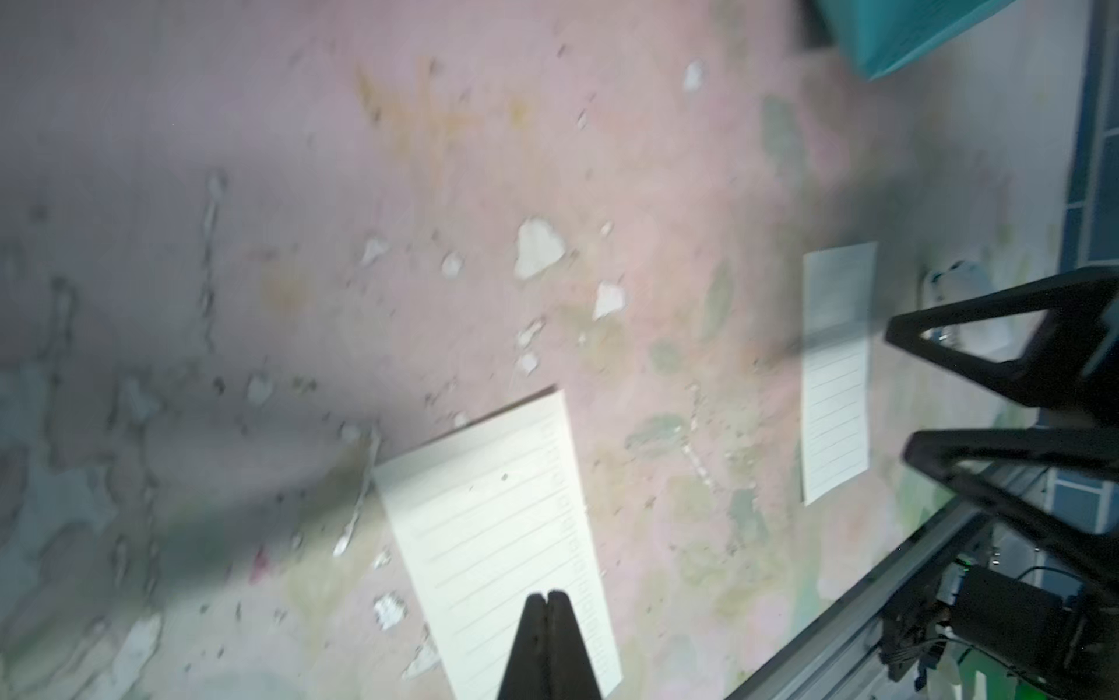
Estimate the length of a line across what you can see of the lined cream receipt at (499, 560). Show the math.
Physical span ≈ 7.1 cm
Opposite edges: (412, 579), (591, 541)
Span in the image = √((591 − 412)² + (579 − 541)²) = 183 px
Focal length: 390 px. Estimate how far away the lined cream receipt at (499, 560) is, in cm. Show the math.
Distance from the camera = focal length × physical span ÷ span in the image = 390 × 7.1 ÷ 183 = 15.1 cm
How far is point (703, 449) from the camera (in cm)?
19.0
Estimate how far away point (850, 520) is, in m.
0.271
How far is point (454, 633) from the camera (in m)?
0.140
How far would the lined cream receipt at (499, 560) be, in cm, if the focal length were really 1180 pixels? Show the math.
Distance from the camera = focal length × physical span ÷ span in the image = 1180 × 7.1 ÷ 183 = 45.8 cm
